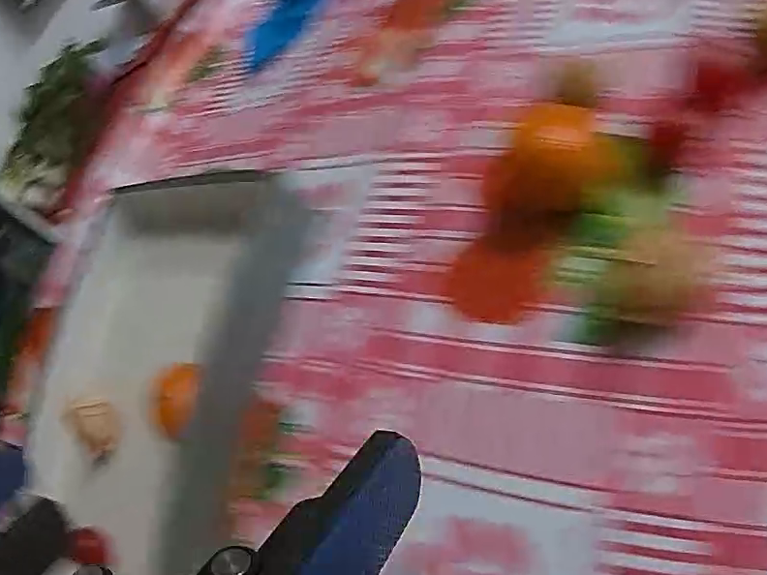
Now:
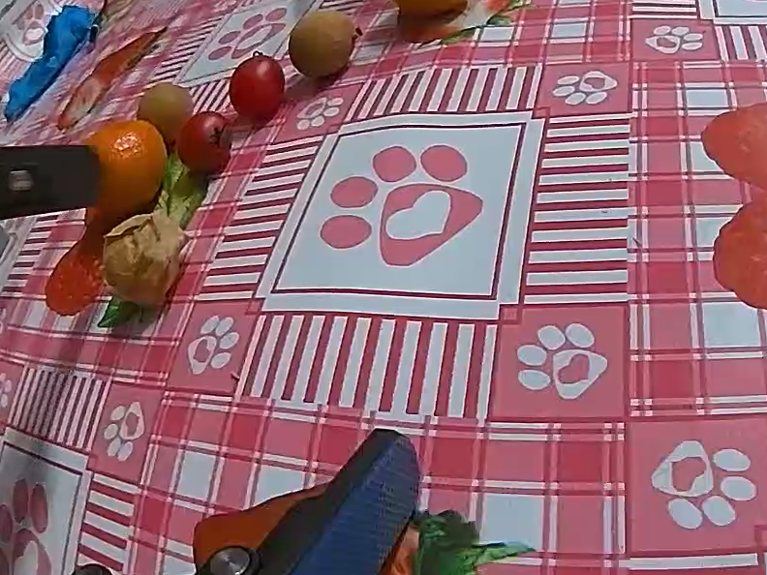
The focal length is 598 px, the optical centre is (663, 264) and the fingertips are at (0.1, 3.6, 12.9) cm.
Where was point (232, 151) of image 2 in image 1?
[687, 142]
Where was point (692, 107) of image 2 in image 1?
out of view
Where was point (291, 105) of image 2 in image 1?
[741, 95]
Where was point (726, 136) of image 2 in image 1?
out of view
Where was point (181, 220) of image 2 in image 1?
[654, 221]
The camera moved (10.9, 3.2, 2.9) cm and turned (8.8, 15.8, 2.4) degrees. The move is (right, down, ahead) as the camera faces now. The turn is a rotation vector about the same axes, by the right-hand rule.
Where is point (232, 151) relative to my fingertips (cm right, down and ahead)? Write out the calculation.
In image 1: (687, 142)
Lens distortion: too large to triangulate
Depth ~ 17.4 cm
Right of the camera ~ -15.8 cm
Down from the camera ~ -4.1 cm
From the fingertips = (right, down, depth) - fingertips = (-15.8, -4.1, 17.4) - (0.1, 3.6, 12.9) = (-15.9, -7.7, 4.5) cm
Between the fingers? no
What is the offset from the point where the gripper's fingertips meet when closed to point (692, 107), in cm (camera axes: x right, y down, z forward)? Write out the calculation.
In image 1: out of view, so can't triangulate
Depth ~ 17.5 cm
Right of the camera = (x - centre x) * depth / focal length = (692 - 663) * 17.5 / 598 = 0.8 cm
Down from the camera = (y - centre y) * depth / focal length = (107 - 264) * 17.5 / 598 = -4.6 cm
From the fingertips = (right, down, depth) - fingertips = (0.8, -4.6, 17.5) - (0.1, 3.6, 12.9) = (0.7, -8.2, 4.6) cm
Between the fingers? no
